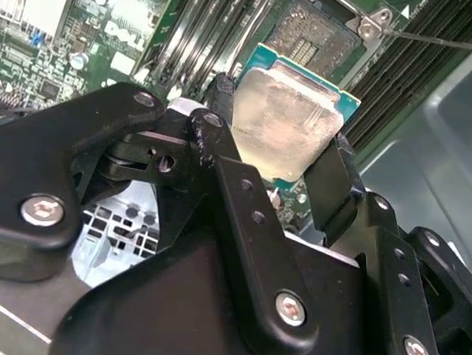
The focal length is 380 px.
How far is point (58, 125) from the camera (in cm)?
7.9
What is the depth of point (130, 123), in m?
0.094
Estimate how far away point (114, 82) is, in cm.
25.4
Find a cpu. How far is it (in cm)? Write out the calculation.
Position in the image: (284, 124)
Opposite edges: (234, 92), (325, 147)
Size in the image = √((325 - 234)² + (147 - 92)²) = 106 px
Real size ≈ 4.2 cm
Depth = focal length · real size / size in the image = 380 · 4.2 / 106 = 15.1 cm
